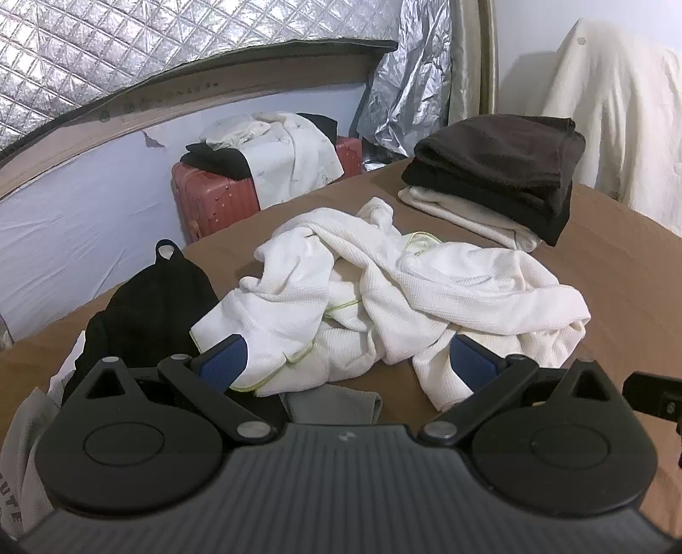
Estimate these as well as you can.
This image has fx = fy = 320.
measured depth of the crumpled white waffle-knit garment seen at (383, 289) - 35 cm
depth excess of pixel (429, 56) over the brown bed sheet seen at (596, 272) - 60 cm
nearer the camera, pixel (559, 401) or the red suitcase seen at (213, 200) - pixel (559, 401)
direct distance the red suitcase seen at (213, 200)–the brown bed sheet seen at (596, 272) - 76 cm
